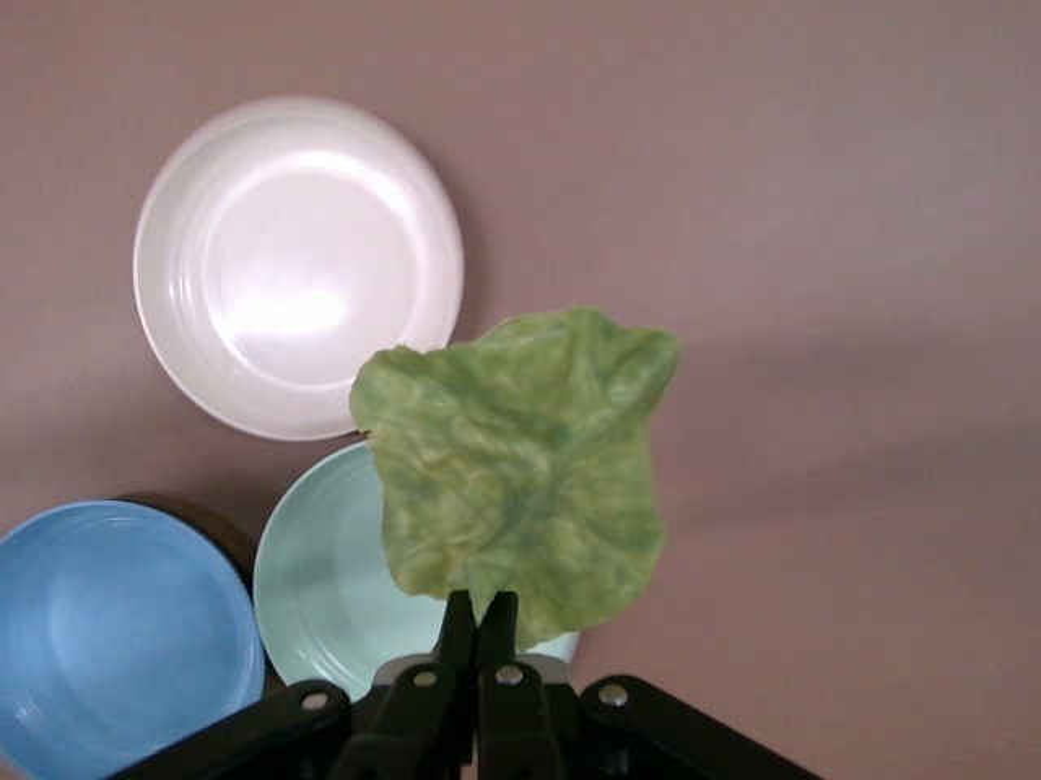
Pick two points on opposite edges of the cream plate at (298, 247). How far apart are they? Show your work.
Actual size ≈ 19.8 cm
Opposite edges: (171, 376), (415, 149)
Size in the image = √((415 − 171)² + (376 − 149)²) = 333 px
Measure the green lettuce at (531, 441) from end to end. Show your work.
Actual size ≈ 7.9 cm
Opposite edges: (503, 324), (576, 629)
Size in the image = √((576 − 503)² + (629 − 324)²) = 314 px
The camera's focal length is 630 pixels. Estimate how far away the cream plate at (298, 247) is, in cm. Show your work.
Distance from the camera = focal length × actual size / size in the image = 630 × 19.8 / 333 = 37.5 cm
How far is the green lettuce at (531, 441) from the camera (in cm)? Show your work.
Distance from the camera = focal length × actual size / size in the image = 630 × 7.9 / 314 = 15.9 cm
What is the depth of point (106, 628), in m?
0.407
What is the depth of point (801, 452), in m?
0.384
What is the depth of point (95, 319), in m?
0.398
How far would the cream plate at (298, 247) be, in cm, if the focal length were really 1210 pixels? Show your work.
Distance from the camera = focal length × actual size / size in the image = 1210 × 19.8 / 333 = 71.9 cm
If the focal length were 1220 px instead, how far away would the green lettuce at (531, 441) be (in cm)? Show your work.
Distance from the camera = focal length × actual size / size in the image = 1220 × 7.9 / 314 = 30.7 cm
